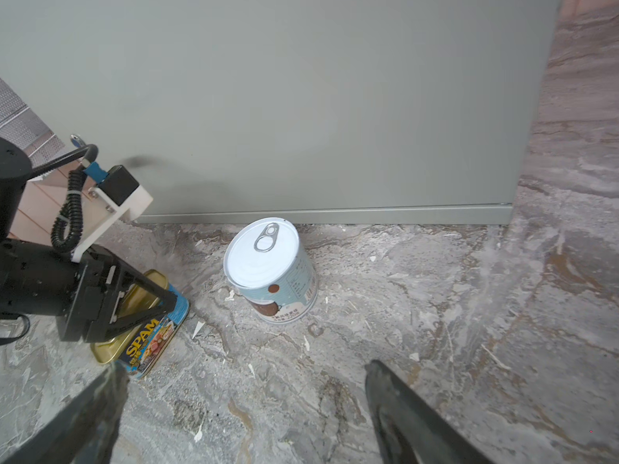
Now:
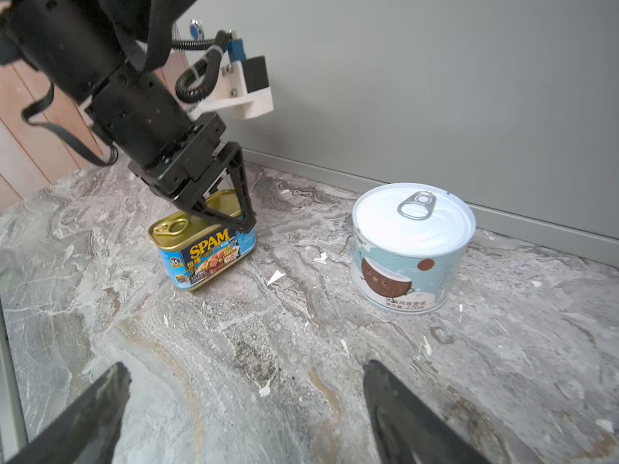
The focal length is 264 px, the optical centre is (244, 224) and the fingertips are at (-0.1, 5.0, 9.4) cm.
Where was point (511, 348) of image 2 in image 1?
[359, 321]
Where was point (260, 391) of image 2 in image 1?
[195, 438]
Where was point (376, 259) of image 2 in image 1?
[247, 295]
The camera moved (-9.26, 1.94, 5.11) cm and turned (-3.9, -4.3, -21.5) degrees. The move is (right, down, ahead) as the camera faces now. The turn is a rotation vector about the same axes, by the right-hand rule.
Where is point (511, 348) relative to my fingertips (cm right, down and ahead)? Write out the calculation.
Match in image 1: (359, 321)
Lens distortion: small
Without the rotation = (359, 321) rotated by (3.9, 4.3, 21.5) degrees = (338, 343)
Parallax in x = 338 - 511 = -173 px
Pixels from centre = 338 - 244 = 94 px
Depth = (focal length × move right - pixels from centre × move ahead) / parallax = (264 × (-9.26) - 94 × 5.11) / (-173) = (-2444.64 - 480.34) / (-173) = -2924.98 / (-173) = 16.9 cm
Right of the camera ≈ 17.2 cm
Down from the camera ≈ 7.4 cm
Offset = (right, down, depth) - fingertips = (17.2, 7.4, 16.9) - (-0.1, 5.0, 9.4) = (17.3, 2.4, 7.5) cm
Would closing now pinch that exact spot? no
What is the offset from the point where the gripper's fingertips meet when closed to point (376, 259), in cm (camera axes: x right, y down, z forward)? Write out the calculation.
Match in image 1: (247, 295)
Lens distortion: small
Without the rotation = (247, 295) rotated by (3.9, 4.3, 21.5) degrees = (244, 276)
Parallax in x = 244 - 376 = -132 px
Pixels from centre = 244 - 244 = 0 px
Depth = (focal length × move right - pixels from centre × move ahead) / parallax = (264 × (-9.26) - 0 × 5.11) / (-132) = (-2444.64 - 0) / (-132) = -2444.64 / (-132) = 18.5 cm
Right of the camera ≈ 9.4 cm
Down from the camera ≈ 2.3 cm
Offset = (right, down, depth) - fingertips = (9.4, 2.3, 18.5) - (-0.1, 5.0, 9.4) = (9.5, -2.7, 9.1) cm
Would closing now pinch that exact spot? no
